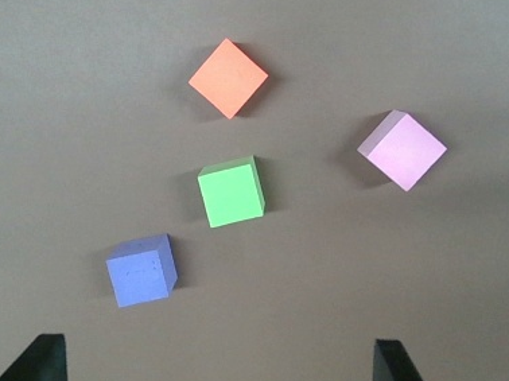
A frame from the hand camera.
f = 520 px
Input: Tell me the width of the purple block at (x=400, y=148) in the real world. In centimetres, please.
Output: The real-world width of the purple block at (x=400, y=148) is close to 7 cm.
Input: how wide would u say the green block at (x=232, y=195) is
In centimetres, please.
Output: Edge to edge, the green block at (x=232, y=195) spans 6 cm.
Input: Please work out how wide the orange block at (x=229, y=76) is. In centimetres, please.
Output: The estimated width of the orange block at (x=229, y=76) is 6 cm.
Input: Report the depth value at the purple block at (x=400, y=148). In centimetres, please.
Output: Relative to the camera, the purple block at (x=400, y=148) sits at a depth of 56 cm.
